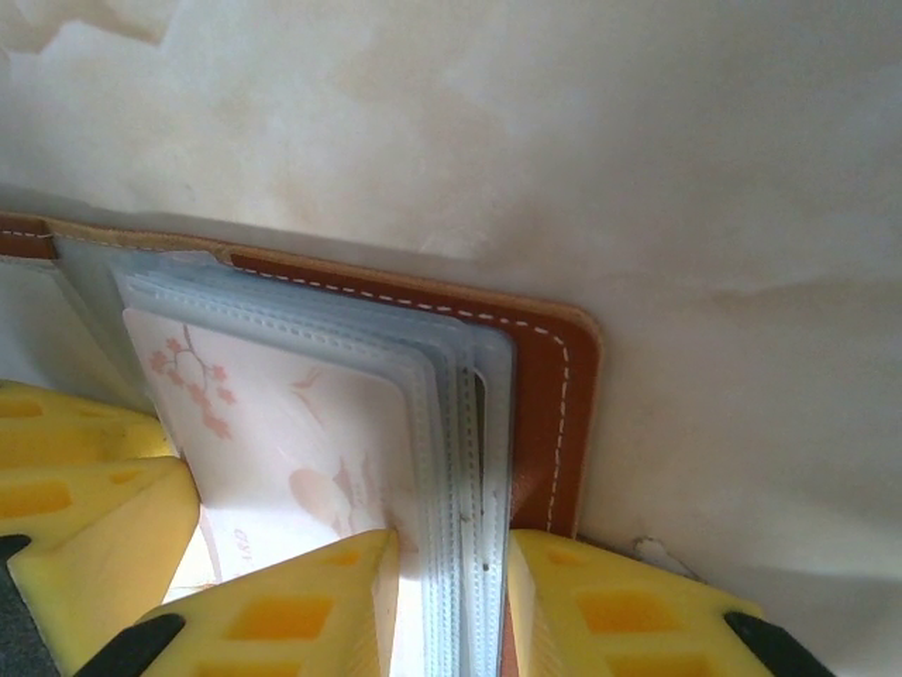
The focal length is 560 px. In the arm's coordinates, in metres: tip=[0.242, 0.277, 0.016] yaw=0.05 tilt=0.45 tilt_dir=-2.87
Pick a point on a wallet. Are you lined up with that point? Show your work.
Wallet: at (336, 401)
Going straight down, the gripper lands at: (455, 554)
Offset right in the picture ≈ -0.017 m
Offset up in the picture ≈ 0.030 m
Picture right, in the arm's axes = (cos(yaw), sin(yaw)) = (cos(0.05), sin(0.05)) = (0.999, 0.050)
Picture up, in the arm's axes = (-sin(yaw), cos(yaw)) = (-0.050, 0.999)
Move = offset right × picture right + offset up × picture up = -0.017 × (0.999, 0.050) + 0.030 × (-0.050, 0.999) = (-0.018, 0.029) m
Goal = tip + move = (0.242, 0.277) + (-0.018, 0.029) = (0.224, 0.306) m
Length of the move = √((-0.018)² + 0.029²) = 0.034 m
Lined up (within 0.02 m)? 0.034 ≥ 0.02, so no
